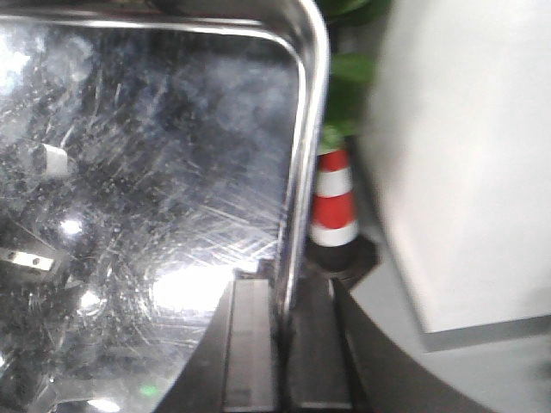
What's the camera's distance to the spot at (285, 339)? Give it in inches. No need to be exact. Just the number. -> 4
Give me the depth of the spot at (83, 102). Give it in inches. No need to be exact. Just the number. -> 6
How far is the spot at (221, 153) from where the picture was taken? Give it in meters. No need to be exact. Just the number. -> 0.16
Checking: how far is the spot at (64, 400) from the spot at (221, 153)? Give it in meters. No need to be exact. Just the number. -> 0.11
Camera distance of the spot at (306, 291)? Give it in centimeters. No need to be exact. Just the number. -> 11
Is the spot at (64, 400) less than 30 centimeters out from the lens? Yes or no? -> Yes.
